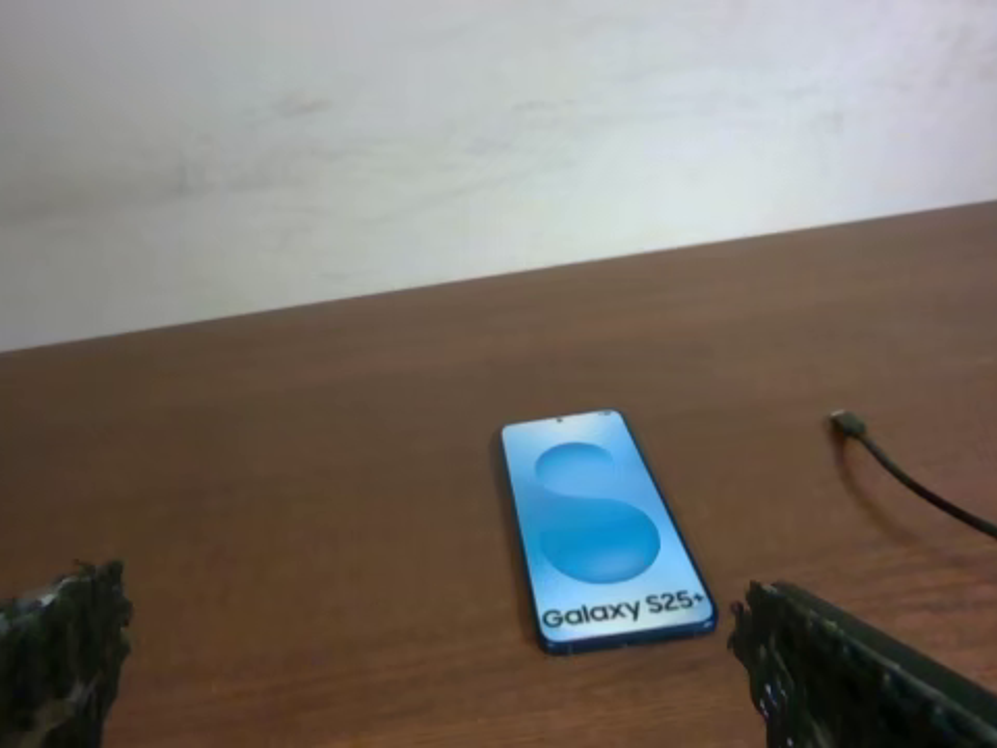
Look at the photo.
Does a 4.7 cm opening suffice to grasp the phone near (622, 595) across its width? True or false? false
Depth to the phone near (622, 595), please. 11.6 in
